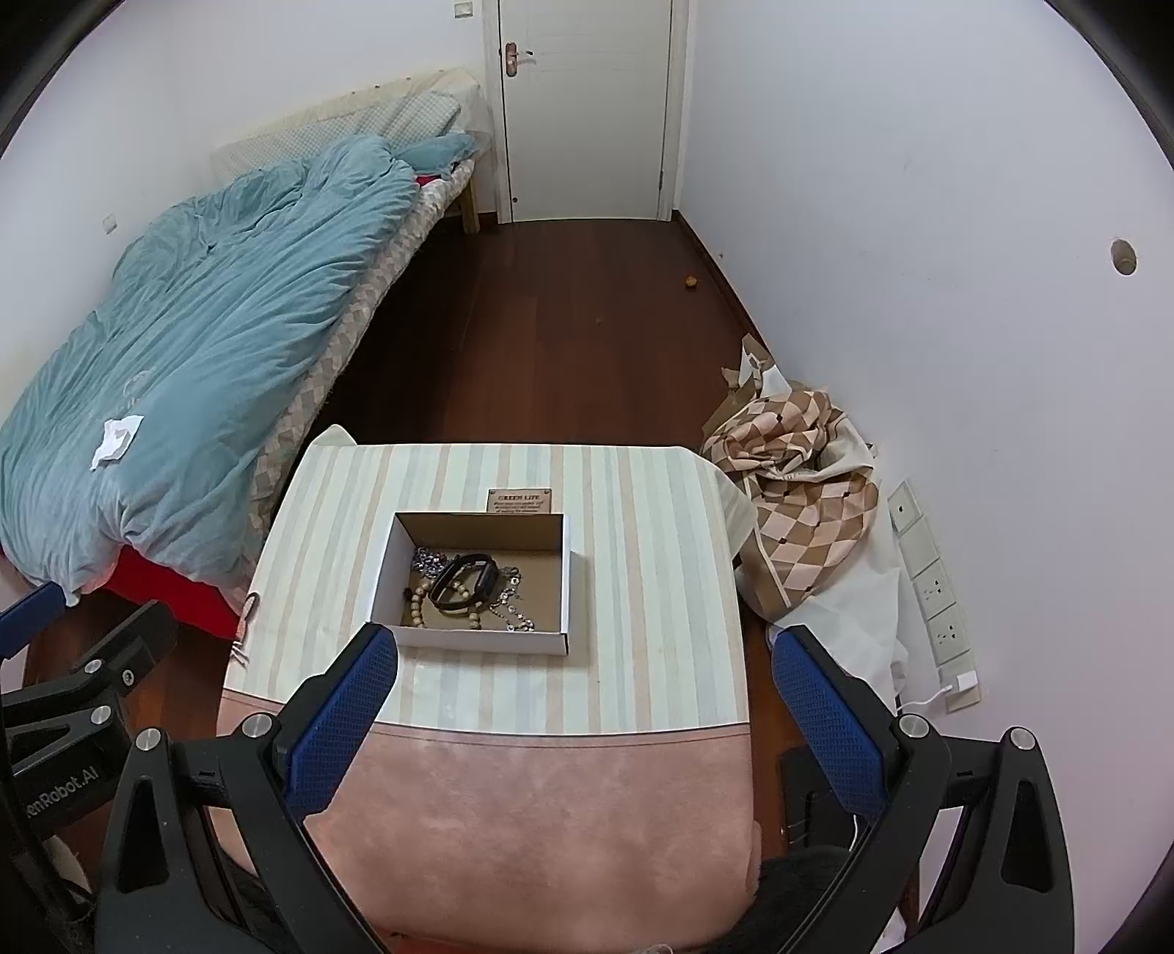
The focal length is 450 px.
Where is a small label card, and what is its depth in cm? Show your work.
Location: (536, 498)
Edges: (488, 501), (551, 501)
Size in the image = 551 - 488 = 63 px
True size ≈ 7.4 cm
Depth = focal length × true size / size in the image = 450 × 7.4 / 63 = 52.9 cm
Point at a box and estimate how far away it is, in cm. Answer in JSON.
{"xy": [527, 541], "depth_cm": 46.8}
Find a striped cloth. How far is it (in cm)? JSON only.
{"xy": [658, 521], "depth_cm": 50.8}
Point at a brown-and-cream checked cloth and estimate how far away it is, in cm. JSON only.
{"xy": [792, 452], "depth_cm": 81.1}
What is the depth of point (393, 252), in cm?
99.4
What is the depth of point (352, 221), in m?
0.82
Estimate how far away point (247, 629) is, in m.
0.41
